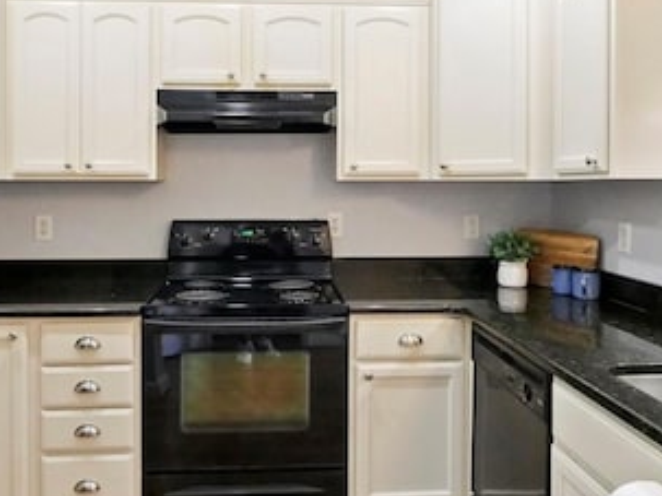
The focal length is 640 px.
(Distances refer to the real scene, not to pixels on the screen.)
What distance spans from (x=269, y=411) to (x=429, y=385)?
0.61 metres

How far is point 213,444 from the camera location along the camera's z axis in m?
2.36

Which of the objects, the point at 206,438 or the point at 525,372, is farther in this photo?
the point at 206,438

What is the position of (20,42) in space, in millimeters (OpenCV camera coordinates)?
(-1256, -832, 2479)

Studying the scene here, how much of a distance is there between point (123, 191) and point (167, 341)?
894 millimetres

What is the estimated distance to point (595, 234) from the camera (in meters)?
2.66

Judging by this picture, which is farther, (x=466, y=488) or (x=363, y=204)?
(x=363, y=204)

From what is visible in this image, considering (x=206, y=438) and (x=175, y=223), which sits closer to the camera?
(x=206, y=438)

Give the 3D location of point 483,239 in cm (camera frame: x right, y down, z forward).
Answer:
(72, -5, 305)

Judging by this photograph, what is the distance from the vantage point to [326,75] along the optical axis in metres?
2.62

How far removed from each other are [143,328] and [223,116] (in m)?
0.88

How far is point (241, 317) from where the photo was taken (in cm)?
234

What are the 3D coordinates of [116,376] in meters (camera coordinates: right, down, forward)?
(-0.79, 0.47, 2.34)

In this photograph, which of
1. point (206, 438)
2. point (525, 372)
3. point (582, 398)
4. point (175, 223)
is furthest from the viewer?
point (175, 223)

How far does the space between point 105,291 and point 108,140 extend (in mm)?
621

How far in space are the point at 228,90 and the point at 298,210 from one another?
0.67 metres

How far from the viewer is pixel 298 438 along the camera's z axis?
2397mm

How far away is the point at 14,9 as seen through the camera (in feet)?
8.08

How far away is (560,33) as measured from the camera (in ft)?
7.69

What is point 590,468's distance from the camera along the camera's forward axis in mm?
1507

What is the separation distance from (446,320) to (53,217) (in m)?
1.79

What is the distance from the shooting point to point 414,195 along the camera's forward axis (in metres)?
3.01

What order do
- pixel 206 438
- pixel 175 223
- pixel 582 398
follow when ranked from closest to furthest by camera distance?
pixel 582 398, pixel 206 438, pixel 175 223
